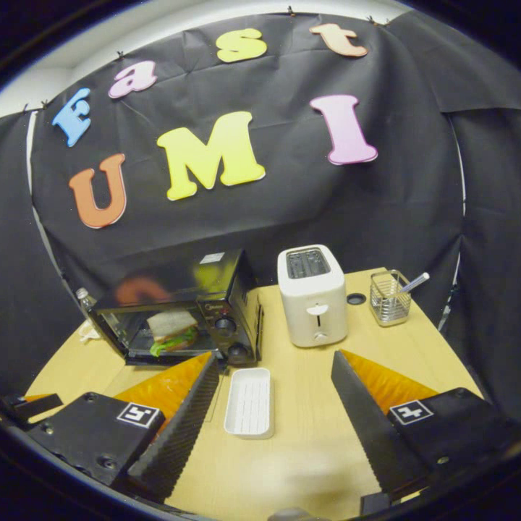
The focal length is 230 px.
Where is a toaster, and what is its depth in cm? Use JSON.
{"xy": [312, 294], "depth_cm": 37.4}
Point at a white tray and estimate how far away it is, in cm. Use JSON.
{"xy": [249, 402], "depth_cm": 30.8}
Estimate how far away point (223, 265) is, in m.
0.451
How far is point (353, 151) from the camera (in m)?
0.612
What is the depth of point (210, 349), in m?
0.438
